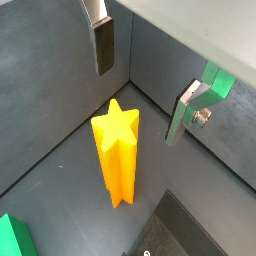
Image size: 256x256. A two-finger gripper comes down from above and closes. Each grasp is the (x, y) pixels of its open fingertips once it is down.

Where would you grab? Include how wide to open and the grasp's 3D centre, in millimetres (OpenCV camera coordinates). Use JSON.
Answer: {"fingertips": [[86, 146], [147, 138]], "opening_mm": 75, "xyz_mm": [-9, 12, 193]}

